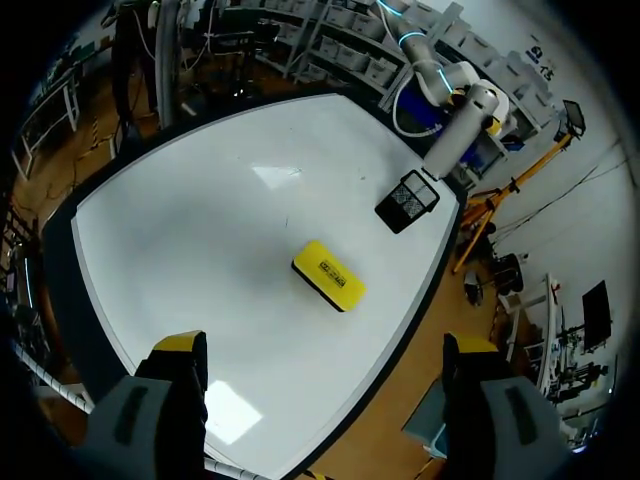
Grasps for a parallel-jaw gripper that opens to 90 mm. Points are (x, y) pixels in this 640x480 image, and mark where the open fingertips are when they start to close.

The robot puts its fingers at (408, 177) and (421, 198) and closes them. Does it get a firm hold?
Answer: No

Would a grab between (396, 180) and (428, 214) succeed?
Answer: Yes

